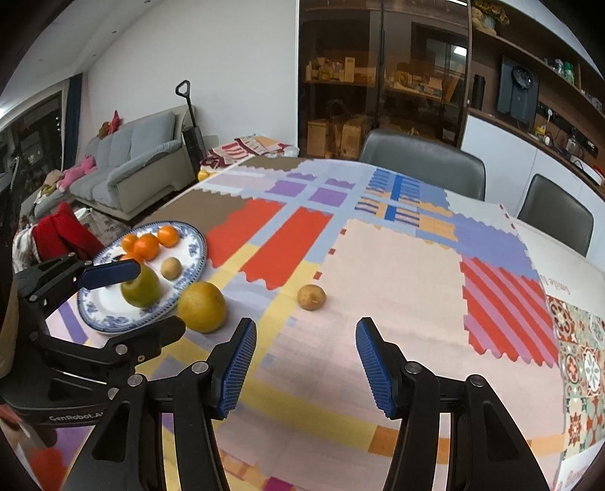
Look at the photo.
- Keeping the green pear near x=141, y=289 visible while masking the small brown fruit near x=311, y=297, from which side of the image should a card slide in: left or right?
- Right
- Of the two ends of the x-interval covering the green pear near x=141, y=289 and the small brown fruit near x=311, y=297, which, left or right, is set by the small brown fruit near x=311, y=297?
- Right
